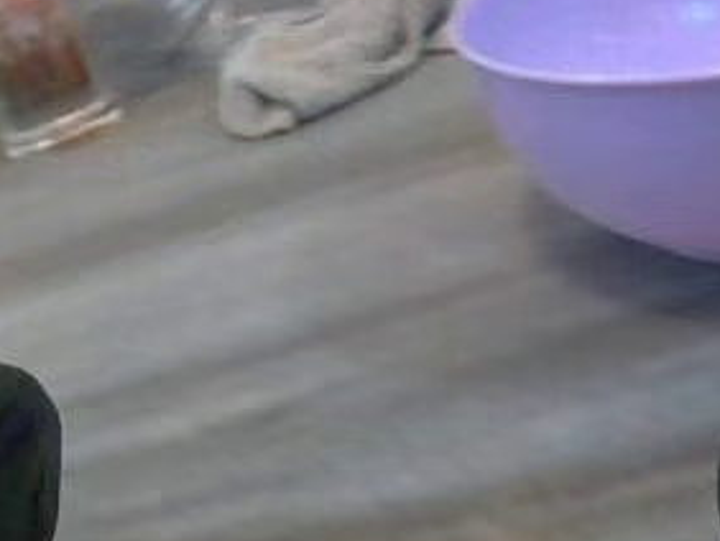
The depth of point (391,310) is 10.7 inches.
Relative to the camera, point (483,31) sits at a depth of 10.4 inches.
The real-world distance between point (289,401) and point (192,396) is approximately 1.2 inches.
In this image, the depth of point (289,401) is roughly 9.7 inches.
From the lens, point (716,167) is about 7.9 inches away.
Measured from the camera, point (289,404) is 9.7 inches away.
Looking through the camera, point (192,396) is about 10.3 inches away.
